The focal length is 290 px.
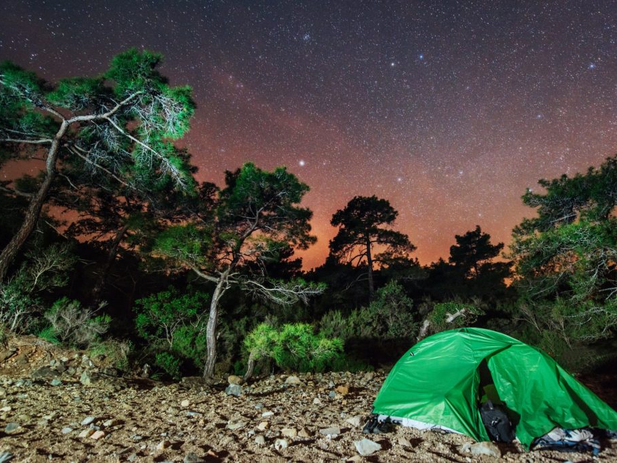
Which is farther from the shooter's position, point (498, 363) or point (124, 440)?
point (498, 363)

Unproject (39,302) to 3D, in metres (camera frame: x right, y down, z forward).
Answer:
(-7.32, 1.94, 7.71)

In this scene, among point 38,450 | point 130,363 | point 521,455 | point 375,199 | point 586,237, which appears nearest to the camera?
point 38,450

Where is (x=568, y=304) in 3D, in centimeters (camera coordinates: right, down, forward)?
(1112, 313, 1303)

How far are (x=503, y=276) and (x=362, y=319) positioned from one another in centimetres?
1429

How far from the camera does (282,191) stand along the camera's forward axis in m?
8.51

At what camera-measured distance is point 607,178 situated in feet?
35.0

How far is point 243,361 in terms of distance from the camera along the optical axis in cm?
1031

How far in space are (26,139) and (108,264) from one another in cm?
518

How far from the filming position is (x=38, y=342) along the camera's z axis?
6613mm

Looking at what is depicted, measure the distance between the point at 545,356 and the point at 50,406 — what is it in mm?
8040

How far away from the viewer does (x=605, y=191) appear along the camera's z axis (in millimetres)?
10666

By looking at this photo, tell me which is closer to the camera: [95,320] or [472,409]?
[472,409]

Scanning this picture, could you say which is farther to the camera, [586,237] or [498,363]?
[586,237]

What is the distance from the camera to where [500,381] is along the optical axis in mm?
5060

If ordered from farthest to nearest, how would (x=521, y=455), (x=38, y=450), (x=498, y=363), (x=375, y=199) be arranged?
(x=375, y=199), (x=498, y=363), (x=521, y=455), (x=38, y=450)

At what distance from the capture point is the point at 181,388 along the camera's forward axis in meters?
6.36

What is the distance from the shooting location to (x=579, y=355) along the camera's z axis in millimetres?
12158

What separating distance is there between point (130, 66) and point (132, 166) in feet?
11.3

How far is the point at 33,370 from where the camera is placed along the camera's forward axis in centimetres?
591

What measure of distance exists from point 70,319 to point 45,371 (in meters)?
1.74

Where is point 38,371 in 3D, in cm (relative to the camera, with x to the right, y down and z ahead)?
(-550, 284, 578)

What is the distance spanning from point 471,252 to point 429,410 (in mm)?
25506
